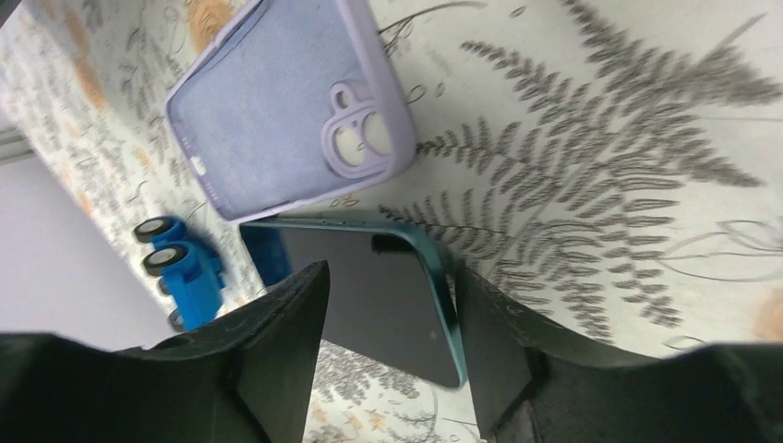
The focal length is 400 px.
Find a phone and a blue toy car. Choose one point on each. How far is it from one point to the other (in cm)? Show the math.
Phone: at (392, 322), depth ≈ 18.4 cm
Blue toy car: at (183, 262), depth ≈ 24.8 cm
Offset across the image ≈ 13.4 cm
Depth offset = 24.8 - 18.4 = 6.4 cm
Distance = √(offset across the image² + depth offset²) = √(13.4² + 6.4²) = 14.8 cm
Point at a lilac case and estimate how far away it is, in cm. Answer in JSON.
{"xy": [289, 83], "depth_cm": 15.8}
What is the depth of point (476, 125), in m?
0.121
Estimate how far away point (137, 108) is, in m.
0.259
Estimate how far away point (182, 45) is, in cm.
19.6
